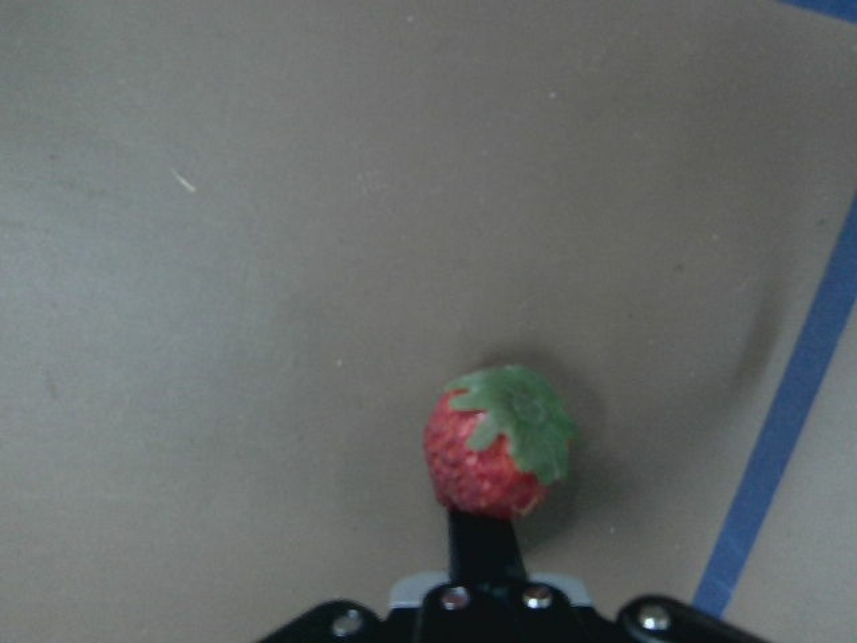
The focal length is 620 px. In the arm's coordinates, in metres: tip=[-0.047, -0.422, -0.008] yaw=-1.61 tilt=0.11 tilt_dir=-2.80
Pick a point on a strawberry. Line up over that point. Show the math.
Strawberry: pixel (498, 434)
Going straight down, the gripper lands at: (477, 547)
Gap right in the image ≈ 0.001 m
Gap up in the image ≈ 0.040 m
Image right, in the arm's axes = (cos(yaw), sin(yaw)) = (cos(-1.61), sin(-1.61)) = (-0.039, -0.999)
Image up, in the arm's axes = (-sin(yaw), cos(yaw)) = (0.999, -0.039)
Move = gap right * image right + gap up * image up = 0.001 * (-0.039, -0.999) + 0.040 * (0.999, -0.039) = (0.040, -0.003) m
Goal = tip + move = (-0.047, -0.422) + (0.040, -0.003) = (-0.007, -0.425) m
Distance to move = sqrt(0.040^2 + (-0.003)^2) = 0.040 m
Lined up to begin with (within 0.02 m)? 0.040 >= 0.02, so no
